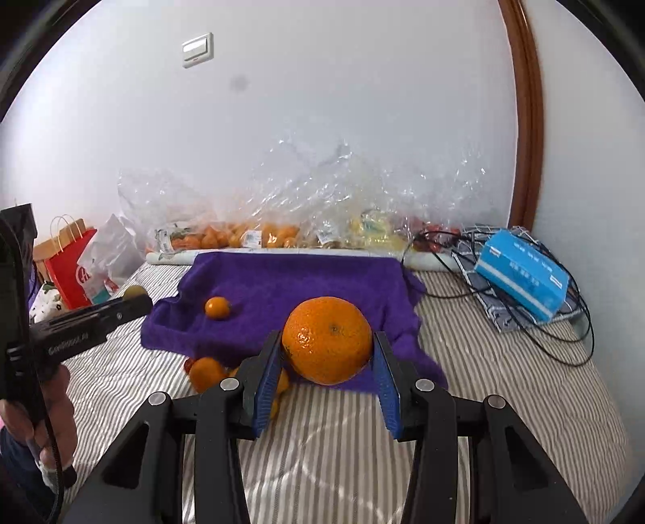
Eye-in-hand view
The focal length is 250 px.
> What is the direct line distance between the big orange at [325, 333] and the blue tissue pack at [509, 263]? Round it.
The straight-line distance between the big orange at [325, 333] and the blue tissue pack at [509, 263] is 0.33m.
> Estimate the big orange at [325, 333]'s real width, not how big it looks in the image. Round it.
The true width of the big orange at [325, 333] is 0.04m.
> Need to know the nearer one: the blue tissue pack or the big orange at [325, 333].
Comparing how far the blue tissue pack and the big orange at [325, 333] are from the camera, the nearer is the big orange.
